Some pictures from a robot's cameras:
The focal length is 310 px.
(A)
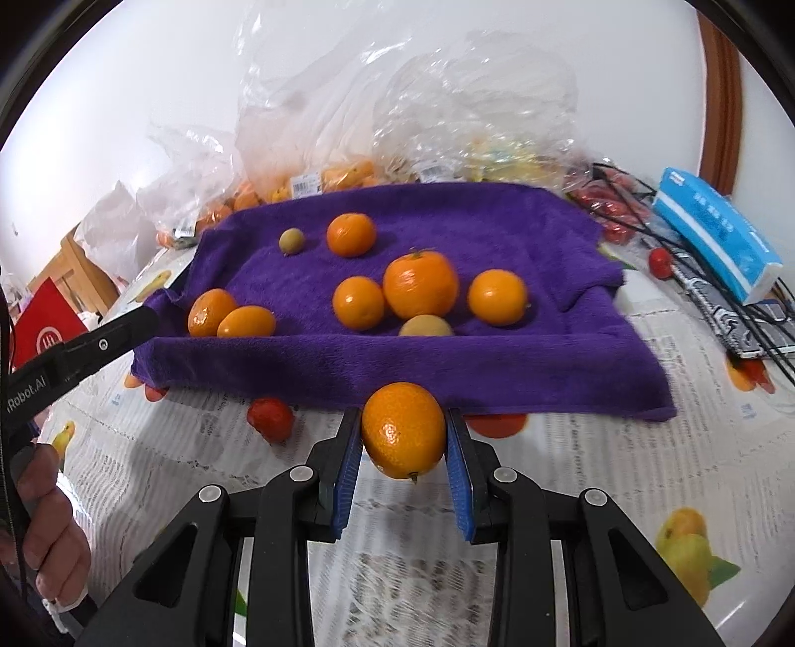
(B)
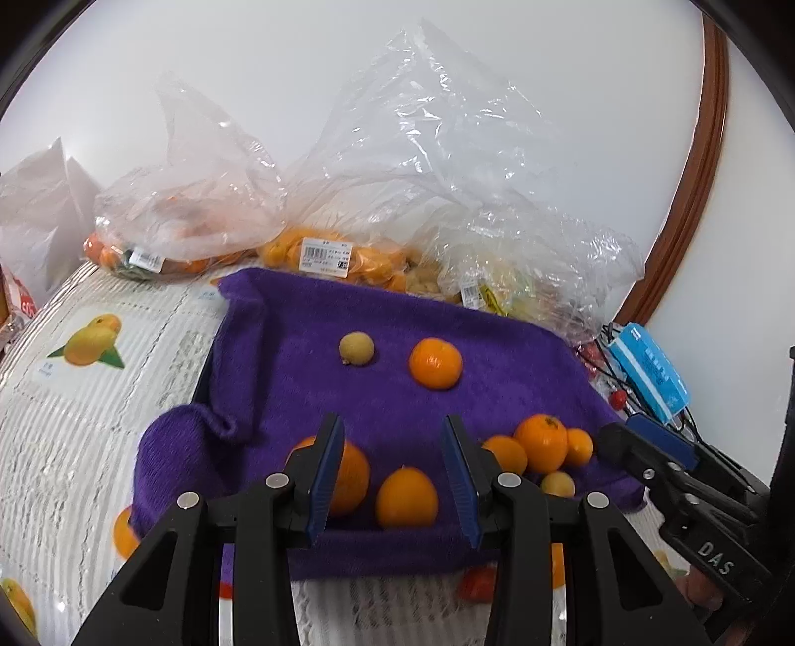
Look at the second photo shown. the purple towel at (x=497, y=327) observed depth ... 0.31 m
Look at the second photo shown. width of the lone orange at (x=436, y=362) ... 0.04 m
